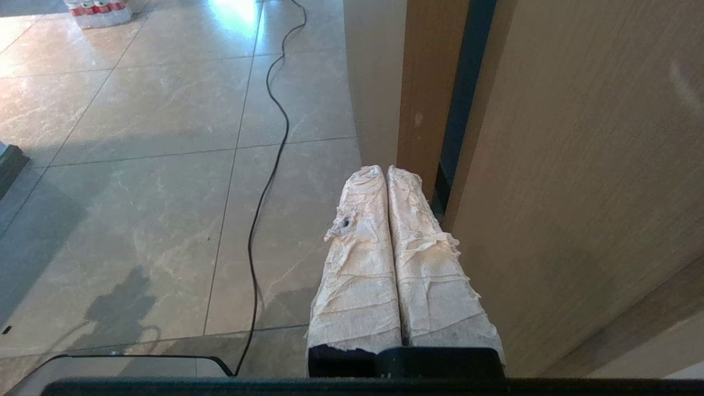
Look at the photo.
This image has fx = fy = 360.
- camera-to-point (45,142) distance (metres): 1.219
- point (488,242) z-depth (metres): 0.336
- depth of point (127,198) (metres): 1.035
- depth at point (25,170) (metres): 1.129
- point (26,213)-point (592,276) closer to camera: point (592,276)
